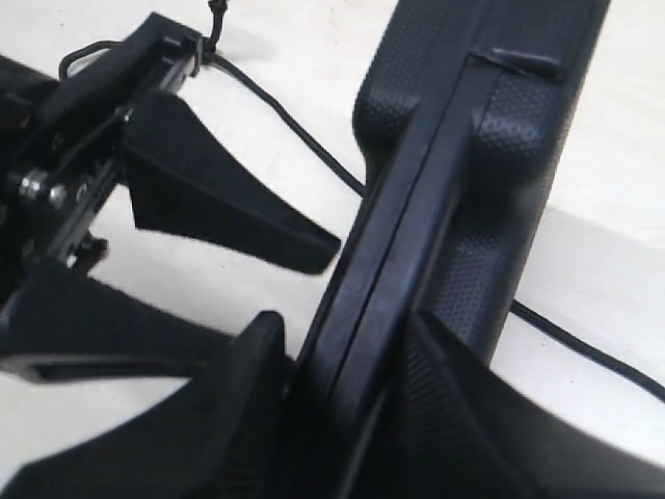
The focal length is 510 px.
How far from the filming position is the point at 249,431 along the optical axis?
7.7 centimetres

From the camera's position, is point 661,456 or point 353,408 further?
point 661,456

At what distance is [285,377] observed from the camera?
11.4cm

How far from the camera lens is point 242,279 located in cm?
37.5

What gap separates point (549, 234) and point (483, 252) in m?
0.204

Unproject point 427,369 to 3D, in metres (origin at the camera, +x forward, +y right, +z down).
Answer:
(0.094, 0.018, 0.026)

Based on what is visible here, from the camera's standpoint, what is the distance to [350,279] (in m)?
0.118

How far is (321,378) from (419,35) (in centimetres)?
9.5

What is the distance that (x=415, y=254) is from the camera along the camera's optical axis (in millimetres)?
118

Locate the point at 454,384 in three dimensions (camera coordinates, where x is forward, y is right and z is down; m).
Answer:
(0.084, 0.020, 0.025)

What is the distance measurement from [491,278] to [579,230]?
210 millimetres

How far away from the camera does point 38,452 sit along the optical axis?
1.213 ft

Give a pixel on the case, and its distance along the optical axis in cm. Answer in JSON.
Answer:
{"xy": [456, 157], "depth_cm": 12.6}

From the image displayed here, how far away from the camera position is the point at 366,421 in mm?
109

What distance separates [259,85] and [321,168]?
0.102 metres

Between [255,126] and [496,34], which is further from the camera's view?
[255,126]

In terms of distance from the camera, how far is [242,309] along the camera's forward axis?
36.7 centimetres

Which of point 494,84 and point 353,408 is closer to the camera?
point 353,408
